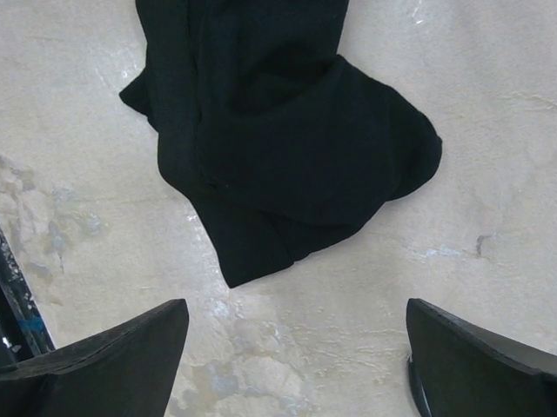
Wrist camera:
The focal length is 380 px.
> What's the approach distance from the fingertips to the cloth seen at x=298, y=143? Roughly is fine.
6 centimeters
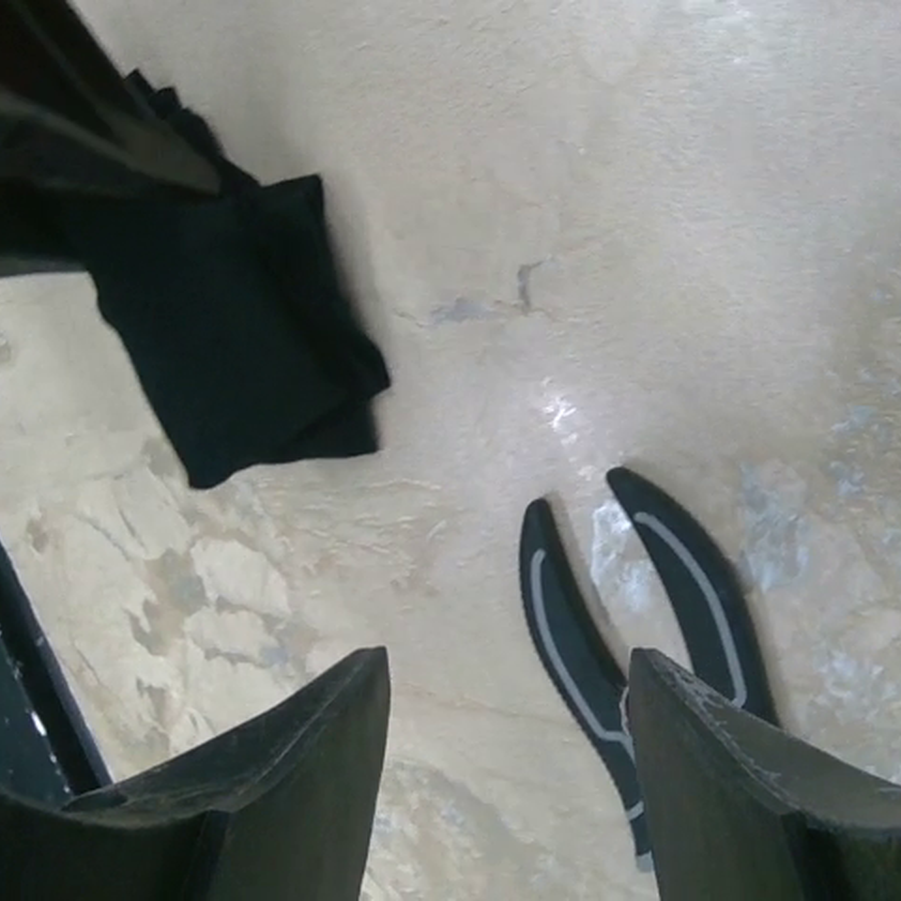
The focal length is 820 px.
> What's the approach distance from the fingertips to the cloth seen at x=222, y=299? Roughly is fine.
11 centimeters
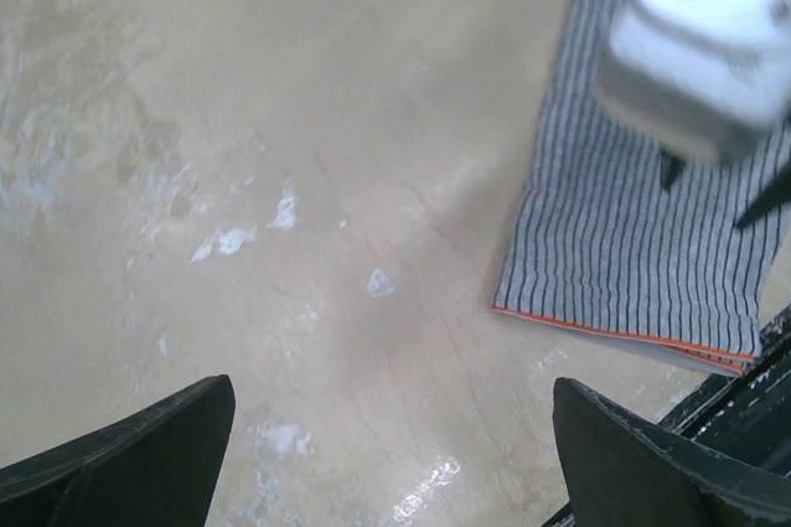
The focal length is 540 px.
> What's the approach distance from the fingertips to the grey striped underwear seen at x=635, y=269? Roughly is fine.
15 centimeters
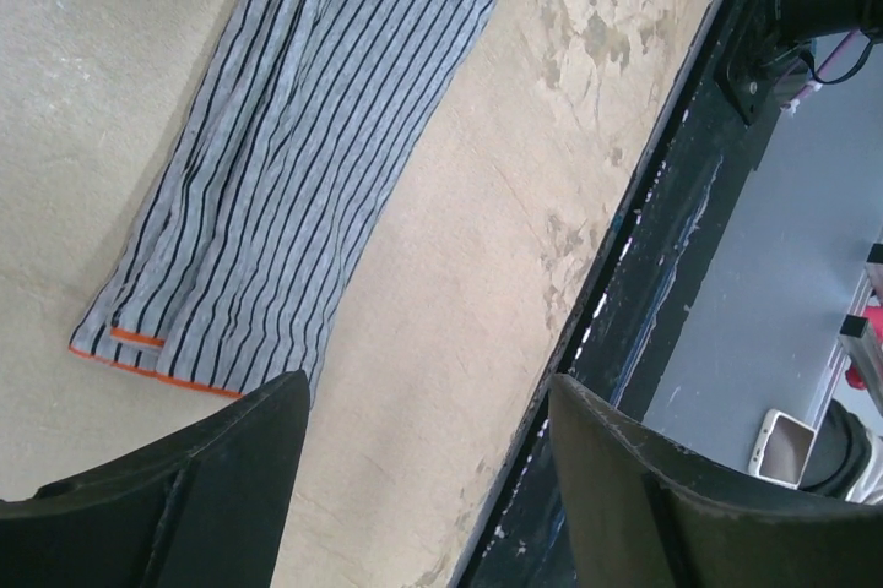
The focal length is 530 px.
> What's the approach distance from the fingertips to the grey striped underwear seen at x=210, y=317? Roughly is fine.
5 centimeters
